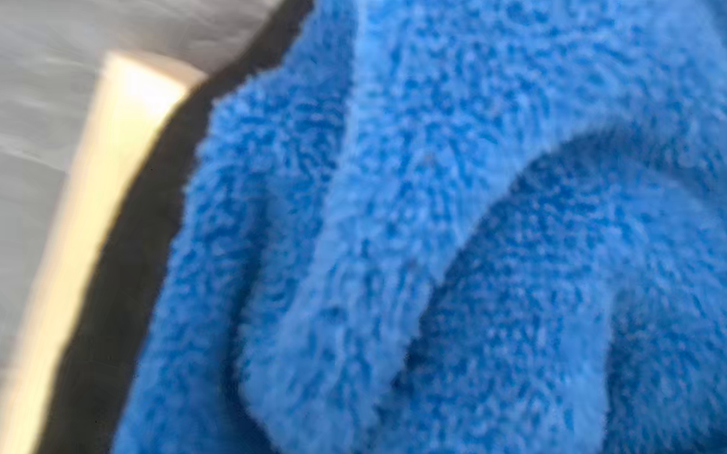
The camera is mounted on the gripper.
> Tell me how far into the scene the spot at (x=185, y=21) sits, measured from the camera. Measure in cm.
11.3cm
> What's the distance from my viewpoint to the spot at (x=81, y=22) in cm?
11.6cm
> Which of the spot at (x=46, y=252) and the spot at (x=433, y=444) is the camera farther from?
The spot at (x=46, y=252)
> Where along the depth axis is the spot at (x=145, y=56), counting from the camera in cm?
11.6cm
> From this vantage point, how far off is the spot at (x=133, y=115) in cm?
11.8cm
